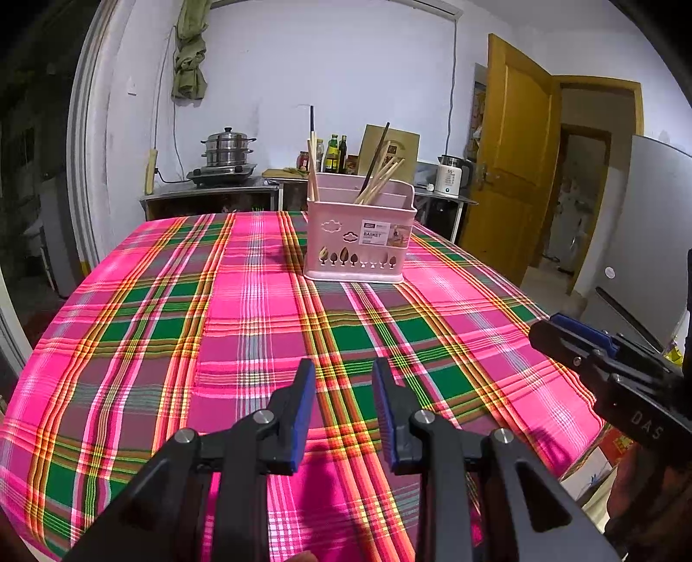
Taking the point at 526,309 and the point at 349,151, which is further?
the point at 349,151

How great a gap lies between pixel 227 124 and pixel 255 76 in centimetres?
36.5

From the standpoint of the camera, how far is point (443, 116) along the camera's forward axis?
145.1 cm

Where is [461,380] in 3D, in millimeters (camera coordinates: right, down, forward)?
(114, 80, 227)

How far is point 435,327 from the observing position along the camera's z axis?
0.30 m

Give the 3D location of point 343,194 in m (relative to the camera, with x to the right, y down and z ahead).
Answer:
(0.001, -0.143, 0.352)

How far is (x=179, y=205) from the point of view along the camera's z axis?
3.947ft

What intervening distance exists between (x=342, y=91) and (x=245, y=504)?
184.0 cm

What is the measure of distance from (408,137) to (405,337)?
1220 mm

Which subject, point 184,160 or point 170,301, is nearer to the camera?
point 170,301

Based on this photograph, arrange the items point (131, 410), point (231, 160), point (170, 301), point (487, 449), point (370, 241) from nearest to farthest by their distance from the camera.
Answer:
point (487, 449)
point (131, 410)
point (170, 301)
point (370, 241)
point (231, 160)

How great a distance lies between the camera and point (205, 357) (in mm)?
218

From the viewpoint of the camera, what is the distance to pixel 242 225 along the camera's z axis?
0.55 m

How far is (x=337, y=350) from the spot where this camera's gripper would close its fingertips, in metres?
0.12

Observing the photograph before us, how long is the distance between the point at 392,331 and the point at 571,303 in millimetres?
2977

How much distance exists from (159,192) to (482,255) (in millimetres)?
2018

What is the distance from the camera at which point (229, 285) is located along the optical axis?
32.8cm

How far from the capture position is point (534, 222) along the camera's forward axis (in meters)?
1.63

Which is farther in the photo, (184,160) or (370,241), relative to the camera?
(184,160)

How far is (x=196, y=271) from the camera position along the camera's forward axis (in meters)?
0.35

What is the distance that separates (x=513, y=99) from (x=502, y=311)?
171.5 centimetres

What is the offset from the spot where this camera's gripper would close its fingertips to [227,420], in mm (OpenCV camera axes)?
(-85, 57, 39)

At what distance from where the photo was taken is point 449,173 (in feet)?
4.12

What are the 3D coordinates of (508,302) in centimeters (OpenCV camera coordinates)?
(26.8, 0.8, 37.0)

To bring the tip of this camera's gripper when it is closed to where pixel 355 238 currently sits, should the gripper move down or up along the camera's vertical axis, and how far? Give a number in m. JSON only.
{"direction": "up", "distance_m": 0.112}

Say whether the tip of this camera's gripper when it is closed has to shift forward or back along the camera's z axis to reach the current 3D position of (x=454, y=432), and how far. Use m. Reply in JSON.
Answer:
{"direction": "back", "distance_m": 0.063}

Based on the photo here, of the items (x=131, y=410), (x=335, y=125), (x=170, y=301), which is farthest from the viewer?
(x=335, y=125)
